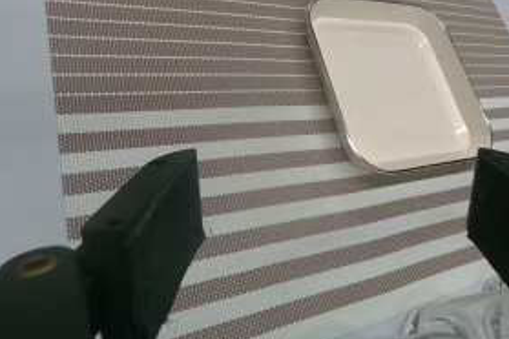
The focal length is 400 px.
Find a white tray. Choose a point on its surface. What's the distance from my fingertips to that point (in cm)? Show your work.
Where the fingertips would meet: at (331, 175), depth ≈ 11.4 cm
White tray: at (389, 81), depth ≈ 33.2 cm
Ahead = object depth - fingertip depth = 33.2 - 11.4 = 21.8 cm
Right of the fingertips ≈ 6.7 cm
Down from the fingertips ≈ -6.5 cm
Straight-line distance = sqrt(ahead^2 + right^2 + down^2) = sqrt(21.8^2 + 6.7^2 + (-6.5)^2) = 23.7 cm
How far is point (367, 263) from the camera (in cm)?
25.6
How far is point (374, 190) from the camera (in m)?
0.283
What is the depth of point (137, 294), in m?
0.066
